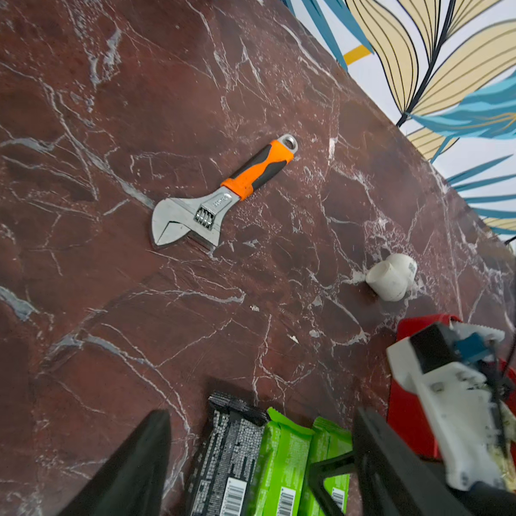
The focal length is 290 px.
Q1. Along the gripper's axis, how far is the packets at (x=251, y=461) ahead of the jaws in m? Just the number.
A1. 0.062

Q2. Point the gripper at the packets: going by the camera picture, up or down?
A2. down

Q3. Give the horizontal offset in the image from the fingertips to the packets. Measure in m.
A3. left by 0.006

